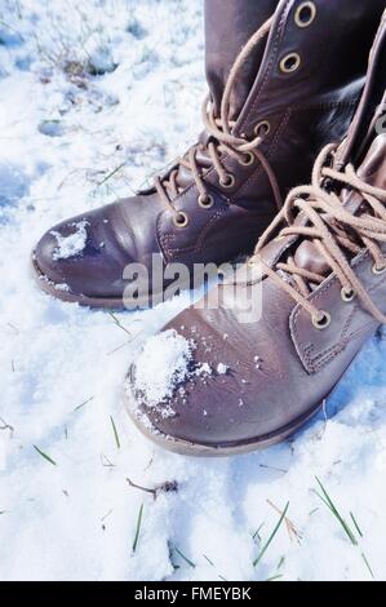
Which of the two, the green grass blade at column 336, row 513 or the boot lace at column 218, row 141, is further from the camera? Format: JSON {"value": "boot lace"}
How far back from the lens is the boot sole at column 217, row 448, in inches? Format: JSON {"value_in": 21.4}
